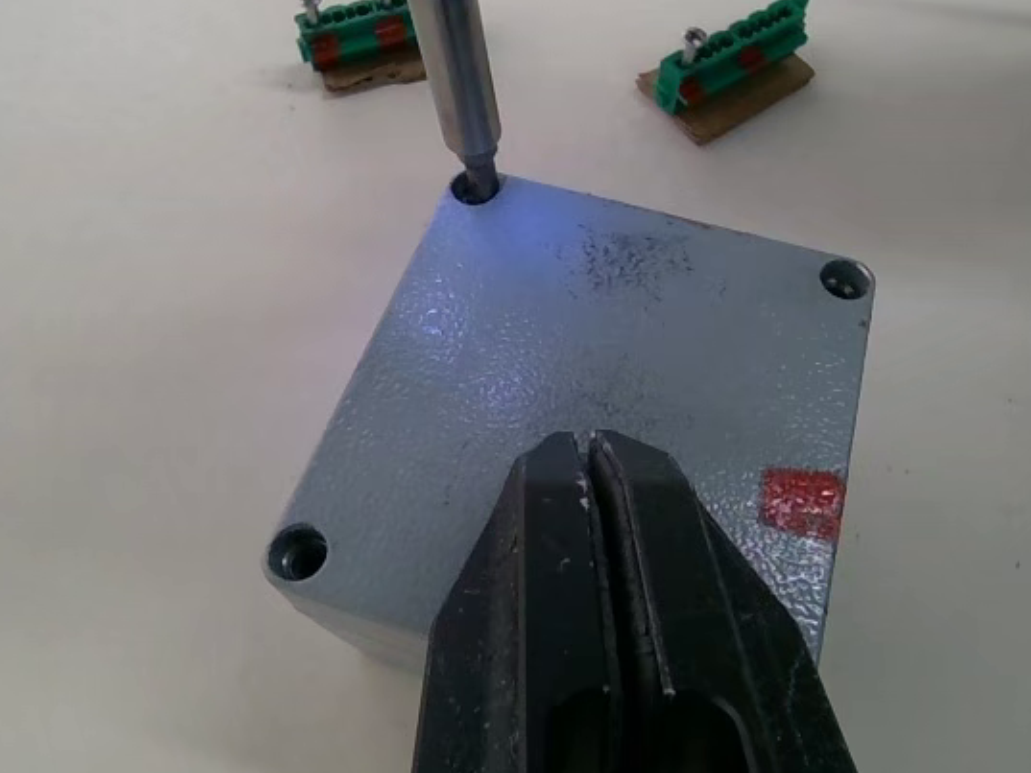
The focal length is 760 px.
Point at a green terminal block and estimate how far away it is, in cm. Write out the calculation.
Pixel: (755, 43)
Edge pixels: (656, 93), (804, 16)
Size in the image = sqrt((804 - 656)^2 + (93 - 16)^2) = 167 px
Physical size: about 4.3 cm
Distance = focal length * physical size / size in the image = 760 * 4.3 / 167 = 19.6 cm
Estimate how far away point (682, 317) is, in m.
0.110
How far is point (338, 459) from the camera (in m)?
0.100
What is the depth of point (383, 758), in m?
0.125
